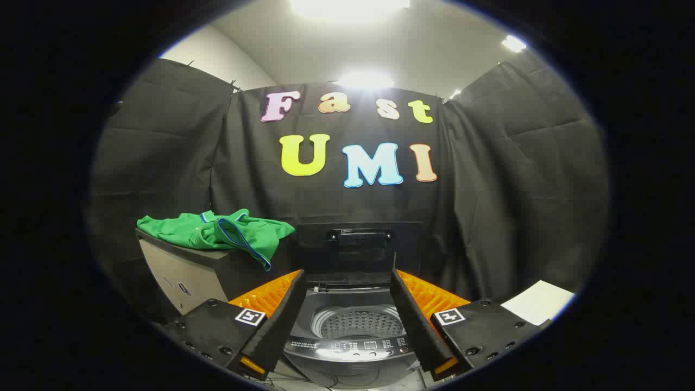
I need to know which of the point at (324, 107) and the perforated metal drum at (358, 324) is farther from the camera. The point at (324, 107)
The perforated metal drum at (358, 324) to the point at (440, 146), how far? 130.4 cm
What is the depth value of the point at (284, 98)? 104.8 cm
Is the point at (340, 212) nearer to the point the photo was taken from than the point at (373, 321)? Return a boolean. False
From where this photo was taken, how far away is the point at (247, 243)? 24.1 cm
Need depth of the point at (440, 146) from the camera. 112.6 cm
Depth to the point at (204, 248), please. 20.1 cm
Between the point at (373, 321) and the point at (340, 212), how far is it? 69.2 cm
